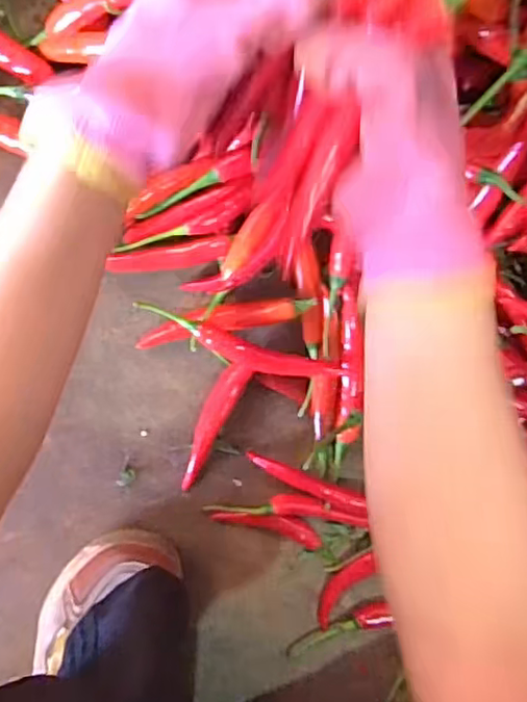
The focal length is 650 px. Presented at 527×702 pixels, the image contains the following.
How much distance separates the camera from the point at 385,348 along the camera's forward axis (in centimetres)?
31.5

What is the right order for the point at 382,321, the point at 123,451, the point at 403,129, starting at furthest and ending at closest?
1. the point at 123,451
2. the point at 382,321
3. the point at 403,129

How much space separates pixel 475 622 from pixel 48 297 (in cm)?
22.9

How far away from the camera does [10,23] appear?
0.45 meters

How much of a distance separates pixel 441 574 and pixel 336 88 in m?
0.21

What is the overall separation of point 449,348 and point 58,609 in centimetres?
35.2

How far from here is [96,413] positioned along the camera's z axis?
49.3 centimetres

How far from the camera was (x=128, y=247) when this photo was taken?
0.48 metres

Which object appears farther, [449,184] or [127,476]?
[127,476]

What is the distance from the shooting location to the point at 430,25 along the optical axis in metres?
0.28

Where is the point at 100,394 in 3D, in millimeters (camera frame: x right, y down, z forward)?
(-126, 34, 492)

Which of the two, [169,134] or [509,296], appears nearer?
[169,134]

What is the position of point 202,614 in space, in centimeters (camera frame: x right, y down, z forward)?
(-5.1, 21.6, 53.5)

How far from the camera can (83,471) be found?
49.3 centimetres

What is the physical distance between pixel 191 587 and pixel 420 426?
0.30 metres

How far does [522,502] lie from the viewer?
29.3cm

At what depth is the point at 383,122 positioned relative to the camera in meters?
0.28

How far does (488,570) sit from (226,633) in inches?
12.36

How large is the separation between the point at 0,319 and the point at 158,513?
0.948ft

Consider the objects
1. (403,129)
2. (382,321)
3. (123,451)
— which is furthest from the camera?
(123,451)

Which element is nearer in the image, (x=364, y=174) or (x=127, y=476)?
(x=364, y=174)

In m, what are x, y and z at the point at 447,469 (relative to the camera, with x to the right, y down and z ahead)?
(0.080, 0.052, 0.300)

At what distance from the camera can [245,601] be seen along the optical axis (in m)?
0.54
